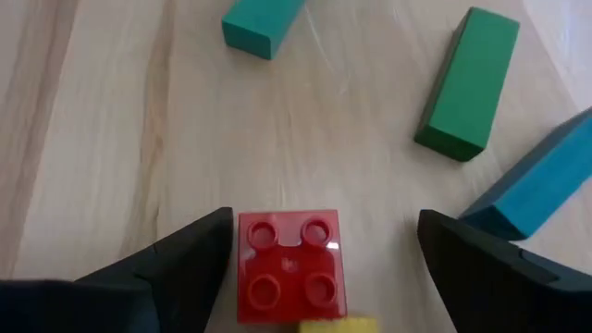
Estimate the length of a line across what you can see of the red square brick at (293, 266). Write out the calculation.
Real span: about 3.1 cm
Opposite edges: (237, 269), (341, 265)
Span in the image = sqrt((341 - 237)^2 + (269 - 265)^2) = 104 px
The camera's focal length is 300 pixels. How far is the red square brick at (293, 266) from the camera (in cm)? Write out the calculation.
Depth = focal length * real span / span in the image = 300 * 3.1 / 104 = 8.9 cm
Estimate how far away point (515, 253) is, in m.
0.070
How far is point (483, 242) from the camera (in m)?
0.076
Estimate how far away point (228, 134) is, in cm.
12.3
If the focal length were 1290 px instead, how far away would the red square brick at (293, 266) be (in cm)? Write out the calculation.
Depth = focal length * real span / span in the image = 1290 * 3.1 / 104 = 38.5 cm
